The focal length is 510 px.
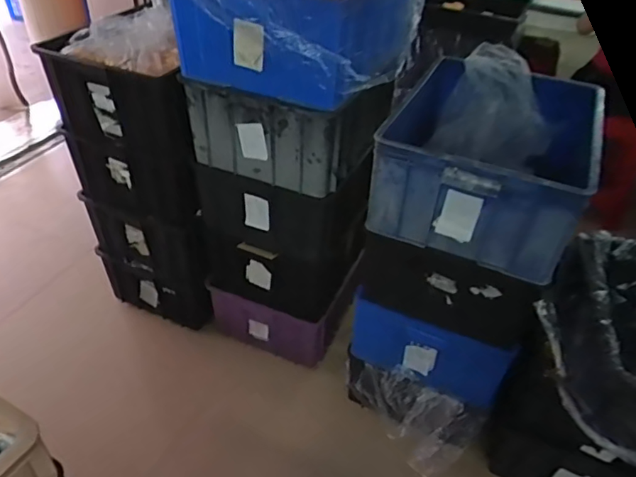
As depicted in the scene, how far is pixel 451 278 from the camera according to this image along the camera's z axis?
1.087m

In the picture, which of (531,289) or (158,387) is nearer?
(531,289)

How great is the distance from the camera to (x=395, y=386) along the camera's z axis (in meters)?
1.346

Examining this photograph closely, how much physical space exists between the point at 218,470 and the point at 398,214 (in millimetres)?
1064

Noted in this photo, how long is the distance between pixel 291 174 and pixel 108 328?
3.149ft

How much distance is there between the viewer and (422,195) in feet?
3.321

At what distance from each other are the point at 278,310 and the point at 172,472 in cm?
66.3

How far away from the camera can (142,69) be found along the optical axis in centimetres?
124.9

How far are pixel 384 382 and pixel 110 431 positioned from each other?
0.944m

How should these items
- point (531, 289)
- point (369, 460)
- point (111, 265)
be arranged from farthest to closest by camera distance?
point (111, 265)
point (369, 460)
point (531, 289)

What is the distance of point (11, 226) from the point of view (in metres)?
2.079

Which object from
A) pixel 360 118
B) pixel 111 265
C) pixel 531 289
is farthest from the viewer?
pixel 111 265

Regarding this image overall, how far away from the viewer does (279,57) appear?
1.050 m

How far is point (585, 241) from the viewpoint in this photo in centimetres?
108.2

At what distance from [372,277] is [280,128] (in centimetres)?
40.1

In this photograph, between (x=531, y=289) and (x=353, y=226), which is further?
(x=353, y=226)

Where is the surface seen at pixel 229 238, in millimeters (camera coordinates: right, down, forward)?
(-242, 1, 1392)

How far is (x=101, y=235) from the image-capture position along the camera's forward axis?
1.590 meters

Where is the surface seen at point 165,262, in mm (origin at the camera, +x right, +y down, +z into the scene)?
(-467, 75, 1549)

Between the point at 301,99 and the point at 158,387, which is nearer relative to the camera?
the point at 301,99

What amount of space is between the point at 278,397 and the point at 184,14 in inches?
42.22

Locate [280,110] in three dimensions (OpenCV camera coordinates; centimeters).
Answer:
(-8.3, -27.9, 110.5)

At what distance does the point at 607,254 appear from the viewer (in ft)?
3.516
